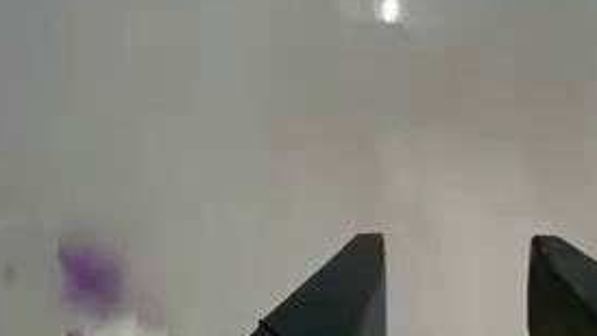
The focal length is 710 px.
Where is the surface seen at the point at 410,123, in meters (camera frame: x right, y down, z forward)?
(0.034, -0.013, 0.208)

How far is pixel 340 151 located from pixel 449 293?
5.6 centimetres

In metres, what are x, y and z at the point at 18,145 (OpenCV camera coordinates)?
(-0.089, -0.008, 0.243)

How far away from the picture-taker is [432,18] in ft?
0.652

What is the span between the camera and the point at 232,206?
0.752ft

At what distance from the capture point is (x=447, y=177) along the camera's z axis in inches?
8.22

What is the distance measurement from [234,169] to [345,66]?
4.8 cm

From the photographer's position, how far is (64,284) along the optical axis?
0.827 ft

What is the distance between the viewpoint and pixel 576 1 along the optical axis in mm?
187

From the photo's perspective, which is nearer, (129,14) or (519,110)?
(519,110)

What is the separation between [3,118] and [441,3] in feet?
0.474

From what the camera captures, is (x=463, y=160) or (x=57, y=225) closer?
(x=463, y=160)

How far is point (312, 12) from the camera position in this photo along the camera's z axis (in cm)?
20.8

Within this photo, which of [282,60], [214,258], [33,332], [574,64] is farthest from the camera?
[33,332]

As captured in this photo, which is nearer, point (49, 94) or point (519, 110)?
point (519, 110)

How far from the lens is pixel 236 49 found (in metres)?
0.216

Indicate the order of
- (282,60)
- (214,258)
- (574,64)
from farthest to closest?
(214,258), (282,60), (574,64)

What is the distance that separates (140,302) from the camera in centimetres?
24.6

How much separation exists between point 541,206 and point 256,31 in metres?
0.099

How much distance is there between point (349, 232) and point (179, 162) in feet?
0.189

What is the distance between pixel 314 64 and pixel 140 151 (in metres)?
0.063

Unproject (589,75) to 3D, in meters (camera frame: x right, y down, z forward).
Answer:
(0.082, -0.026, 0.191)

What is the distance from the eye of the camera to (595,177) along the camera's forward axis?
0.197m
